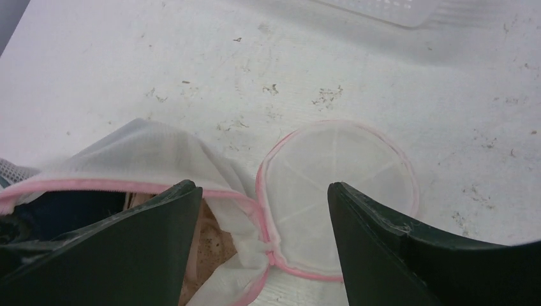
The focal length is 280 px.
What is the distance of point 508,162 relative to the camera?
26.2 cm

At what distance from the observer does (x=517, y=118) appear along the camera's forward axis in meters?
0.27

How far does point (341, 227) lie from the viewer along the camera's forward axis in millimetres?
125

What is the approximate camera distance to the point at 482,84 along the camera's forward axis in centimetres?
28.8

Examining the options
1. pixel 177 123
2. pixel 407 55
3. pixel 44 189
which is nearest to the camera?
pixel 44 189

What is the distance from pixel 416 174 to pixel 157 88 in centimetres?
34.2

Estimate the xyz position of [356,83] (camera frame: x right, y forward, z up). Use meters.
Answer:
(0.102, 0.321, 0.080)

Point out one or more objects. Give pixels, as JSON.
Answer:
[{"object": "tan lace bra", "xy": [207, 254]}]

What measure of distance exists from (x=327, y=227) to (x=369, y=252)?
0.20 metres

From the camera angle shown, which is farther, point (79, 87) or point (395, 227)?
point (79, 87)

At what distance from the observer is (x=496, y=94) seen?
28.3 centimetres

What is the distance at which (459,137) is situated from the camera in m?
0.28

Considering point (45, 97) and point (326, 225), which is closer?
point (326, 225)

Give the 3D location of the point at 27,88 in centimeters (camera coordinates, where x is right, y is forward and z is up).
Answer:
(-39.9, 45.2, 10.5)

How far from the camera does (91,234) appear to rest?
0.246ft

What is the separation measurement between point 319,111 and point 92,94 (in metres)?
0.34

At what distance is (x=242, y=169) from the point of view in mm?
323

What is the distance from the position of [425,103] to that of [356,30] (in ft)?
0.41
